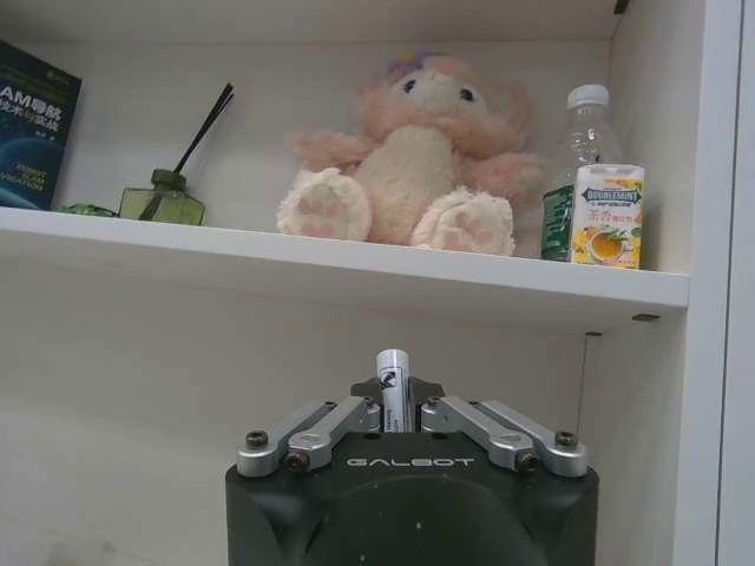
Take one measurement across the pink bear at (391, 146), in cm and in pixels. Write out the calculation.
True size ≈ 23.1 cm
Edges: (296, 137), (541, 162)
Size in pixels = sqrt((541 - 296)^2 + (162 - 137)^2) = 246 px
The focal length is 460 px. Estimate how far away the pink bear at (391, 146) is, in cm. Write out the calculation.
Depth = focal length * true size / size in pixels = 460 * 23.1 / 246 = 43.2 cm
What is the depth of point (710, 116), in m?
0.259
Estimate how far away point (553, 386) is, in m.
0.471
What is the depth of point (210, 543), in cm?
51.6
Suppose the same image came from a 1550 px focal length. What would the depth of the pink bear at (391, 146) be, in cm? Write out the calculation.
Depth = focal length * true size / size in pixels = 1550 * 23.1 / 246 = 145.5 cm
